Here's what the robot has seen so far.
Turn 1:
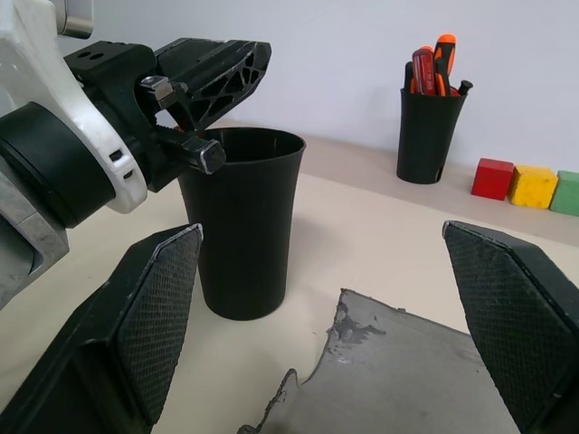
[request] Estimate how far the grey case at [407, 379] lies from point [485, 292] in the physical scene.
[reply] approximately 13.8 cm
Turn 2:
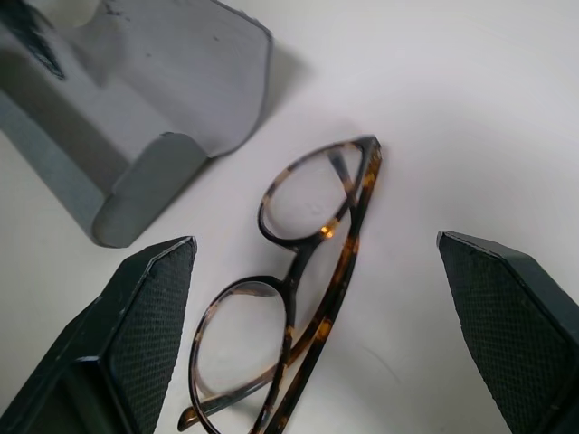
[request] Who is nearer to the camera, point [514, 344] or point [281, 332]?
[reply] point [514, 344]
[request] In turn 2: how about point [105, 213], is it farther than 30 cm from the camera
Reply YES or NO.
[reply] NO
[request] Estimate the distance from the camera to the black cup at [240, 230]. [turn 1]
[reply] approximately 20.5 cm
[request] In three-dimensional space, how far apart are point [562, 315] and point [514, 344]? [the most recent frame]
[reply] approximately 1.2 cm
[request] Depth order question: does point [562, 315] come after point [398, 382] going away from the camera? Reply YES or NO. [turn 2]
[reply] NO
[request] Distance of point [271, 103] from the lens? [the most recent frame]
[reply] approximately 18.0 cm
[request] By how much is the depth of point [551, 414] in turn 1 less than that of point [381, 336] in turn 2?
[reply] 6.7 cm
